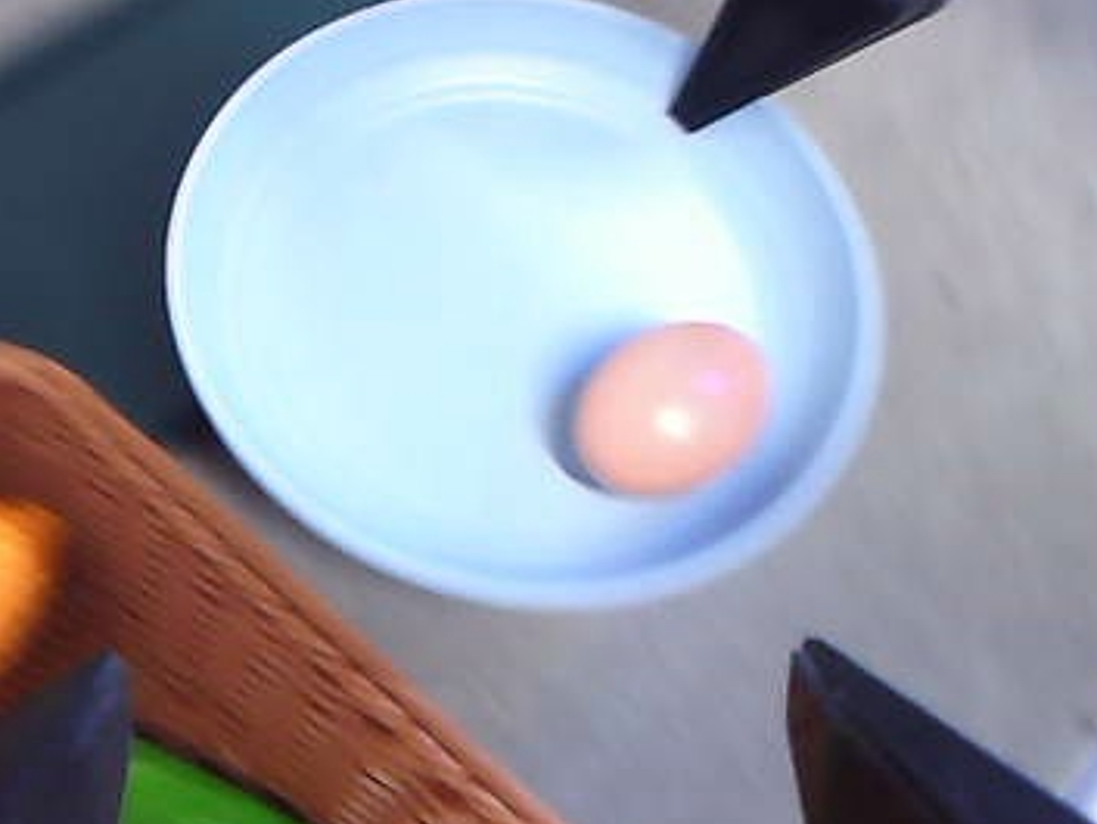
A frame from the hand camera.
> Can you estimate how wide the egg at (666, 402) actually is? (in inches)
2.5 in.
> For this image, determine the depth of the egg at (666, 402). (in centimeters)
43.2 cm.
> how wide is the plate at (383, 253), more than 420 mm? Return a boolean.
False
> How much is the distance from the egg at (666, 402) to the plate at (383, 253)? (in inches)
4.2 in.
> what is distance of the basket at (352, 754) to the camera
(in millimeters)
380 mm.
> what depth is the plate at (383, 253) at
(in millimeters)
463 mm.
